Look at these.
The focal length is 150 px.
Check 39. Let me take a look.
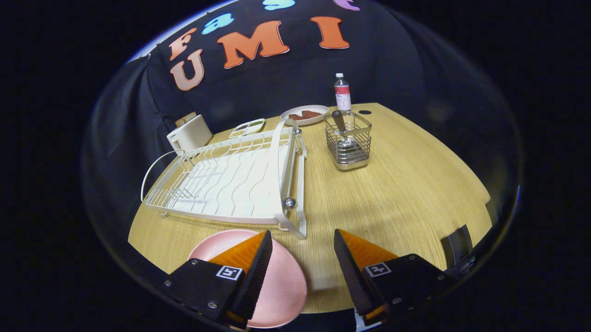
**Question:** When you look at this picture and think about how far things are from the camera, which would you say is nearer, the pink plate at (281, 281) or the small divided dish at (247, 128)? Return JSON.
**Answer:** {"result": "pink plate"}

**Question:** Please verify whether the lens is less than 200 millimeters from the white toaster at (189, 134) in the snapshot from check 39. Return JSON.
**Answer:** {"result": false}

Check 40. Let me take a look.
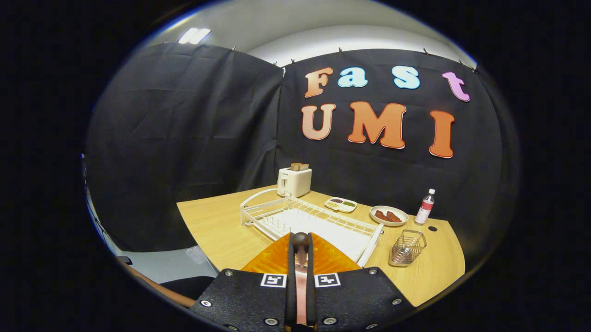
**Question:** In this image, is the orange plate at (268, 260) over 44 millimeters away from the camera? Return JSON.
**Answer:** {"result": true}

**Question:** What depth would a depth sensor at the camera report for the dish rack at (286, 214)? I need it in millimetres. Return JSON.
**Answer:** {"result_mm": 571}

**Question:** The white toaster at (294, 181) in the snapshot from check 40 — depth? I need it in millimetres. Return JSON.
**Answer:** {"result_mm": 719}

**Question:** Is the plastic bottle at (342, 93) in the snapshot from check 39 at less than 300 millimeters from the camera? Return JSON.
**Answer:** {"result": false}

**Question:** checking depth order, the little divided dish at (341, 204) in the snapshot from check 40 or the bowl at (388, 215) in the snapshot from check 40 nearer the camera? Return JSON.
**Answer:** {"result": "bowl"}

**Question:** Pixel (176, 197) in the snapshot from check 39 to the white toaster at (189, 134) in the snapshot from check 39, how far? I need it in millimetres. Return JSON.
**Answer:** {"result_mm": 310}

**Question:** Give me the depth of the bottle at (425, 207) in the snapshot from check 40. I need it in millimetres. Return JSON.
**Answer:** {"result_mm": 458}

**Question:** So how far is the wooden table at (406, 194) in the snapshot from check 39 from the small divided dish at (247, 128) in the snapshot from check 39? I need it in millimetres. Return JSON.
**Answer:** {"result_mm": 600}

